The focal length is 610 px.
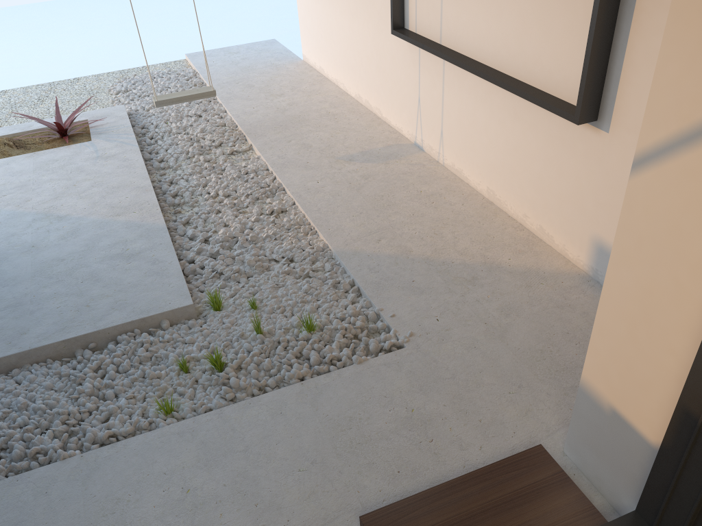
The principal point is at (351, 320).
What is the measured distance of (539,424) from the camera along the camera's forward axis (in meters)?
2.35

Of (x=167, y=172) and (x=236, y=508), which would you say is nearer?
(x=236, y=508)

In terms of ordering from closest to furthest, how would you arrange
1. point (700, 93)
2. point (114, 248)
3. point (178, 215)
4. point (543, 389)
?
1. point (700, 93)
2. point (543, 389)
3. point (114, 248)
4. point (178, 215)

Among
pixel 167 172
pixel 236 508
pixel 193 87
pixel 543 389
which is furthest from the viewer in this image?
pixel 193 87

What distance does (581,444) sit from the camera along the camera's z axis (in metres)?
2.12

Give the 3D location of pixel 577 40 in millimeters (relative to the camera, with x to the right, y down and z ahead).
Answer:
(1003, -1238, 2679)

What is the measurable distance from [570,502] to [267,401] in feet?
4.06

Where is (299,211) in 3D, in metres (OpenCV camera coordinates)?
(-0.33, -0.69, 3.87)

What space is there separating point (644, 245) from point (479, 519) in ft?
3.18

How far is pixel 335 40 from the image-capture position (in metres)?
5.42

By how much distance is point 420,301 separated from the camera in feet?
9.87

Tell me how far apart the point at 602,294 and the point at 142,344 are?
2.09 m

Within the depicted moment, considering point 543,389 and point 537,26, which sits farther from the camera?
point 537,26

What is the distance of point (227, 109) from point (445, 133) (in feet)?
7.42

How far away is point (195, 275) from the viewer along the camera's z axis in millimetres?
3406

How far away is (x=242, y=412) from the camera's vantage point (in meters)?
2.50

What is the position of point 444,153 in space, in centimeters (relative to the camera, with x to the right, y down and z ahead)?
(64, -114, 414)

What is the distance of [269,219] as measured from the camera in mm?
3833

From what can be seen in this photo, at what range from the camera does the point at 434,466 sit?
7.31 feet

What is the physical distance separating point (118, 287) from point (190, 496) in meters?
1.42

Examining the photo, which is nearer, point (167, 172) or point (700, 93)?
point (700, 93)

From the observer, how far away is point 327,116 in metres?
5.10

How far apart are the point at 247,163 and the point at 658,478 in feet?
11.9
